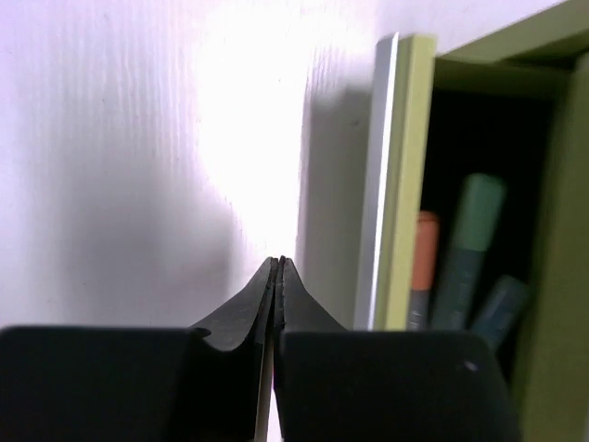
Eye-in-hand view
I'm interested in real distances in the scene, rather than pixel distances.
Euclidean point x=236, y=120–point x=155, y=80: 2 inches
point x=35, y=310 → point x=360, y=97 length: 9 inches
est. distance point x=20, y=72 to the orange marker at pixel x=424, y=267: 9 inches
